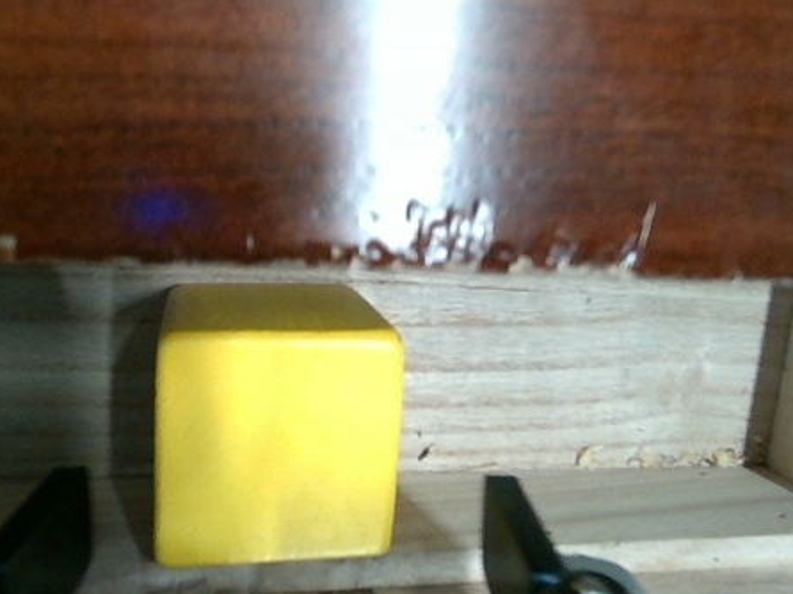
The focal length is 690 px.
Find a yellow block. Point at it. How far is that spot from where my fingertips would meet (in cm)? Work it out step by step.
Where the fingertips would meet: at (291, 493), depth ≈ 16.4 cm
Yellow block: at (280, 383), depth ≈ 13.9 cm
Ahead = object depth − fingertip depth = 13.9 − 16.4 = -2.5 cm
Right of the fingertips ≈ -0.1 cm
Down from the fingertips ≈ -3.1 cm
Straight-line distance = √(ahead² + right² + down²) = √((-2.5)² + (-0.1)² + (-3.1)²) = 4.0 cm
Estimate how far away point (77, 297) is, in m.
0.172
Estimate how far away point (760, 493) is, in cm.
19.9
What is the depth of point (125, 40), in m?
0.087
